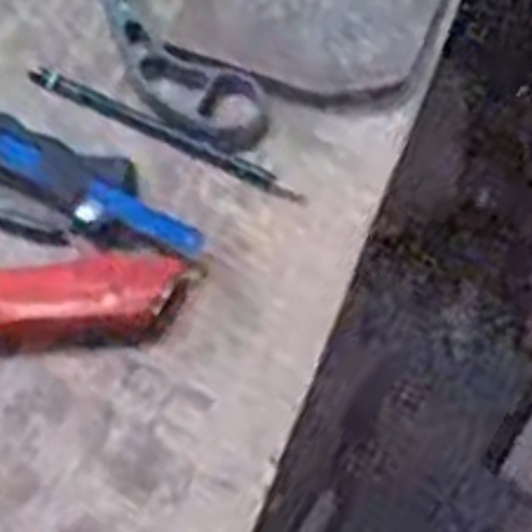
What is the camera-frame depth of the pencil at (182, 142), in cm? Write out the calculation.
Edge pixels: (30, 70), (304, 197)
True size across the view: about 13.1 cm
Apparent size = sqrt((304 - 30)^2 + (197 - 70)^2) = 302 px
Focal length: about 1370 px
Distance = focal length * true size / apparent size = 1370 * 13.1 / 302 = 59.4 cm
